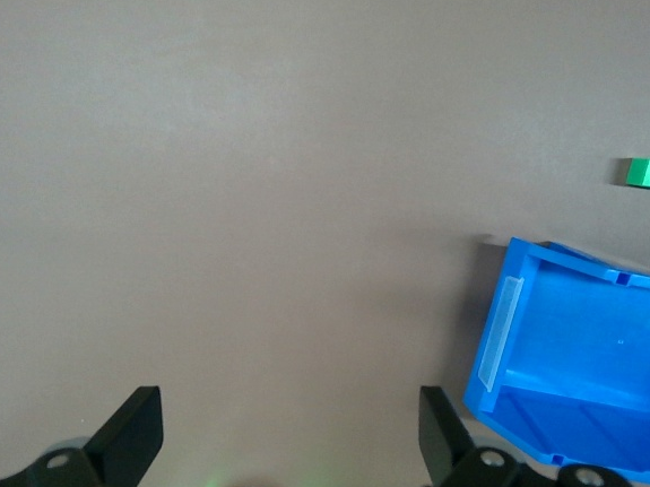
Q1. Quick one: depth of pixel (586, 8)? Use m.
A1. 0.549

Q2. Distance of pixel (516, 127) from camera < 0.3 meters?
A2. No

Q3. Quick one: depth of pixel (241, 12)? Use m.
A3. 0.564

